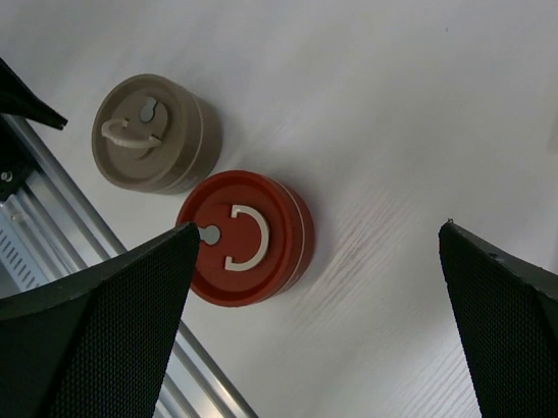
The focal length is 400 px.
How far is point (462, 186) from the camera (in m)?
0.344
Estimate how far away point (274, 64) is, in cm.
42.1
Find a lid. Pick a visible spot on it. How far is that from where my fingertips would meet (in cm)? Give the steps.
Where the fingertips would meet: pixel (316, 231), depth ≈ 14.9 cm
Lid: pixel (252, 221), depth ≈ 33.4 cm
Forward = object depth − fingertip depth = 33.4 − 14.9 = 18.5 cm
Right of the fingertips ≈ -5.8 cm
Down from the fingertips ≈ 1.7 cm
Straight-line distance = √(forward² + right² + down²) = √(18.5² + (-5.8)² + 1.7²) = 19.5 cm
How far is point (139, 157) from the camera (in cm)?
38.0
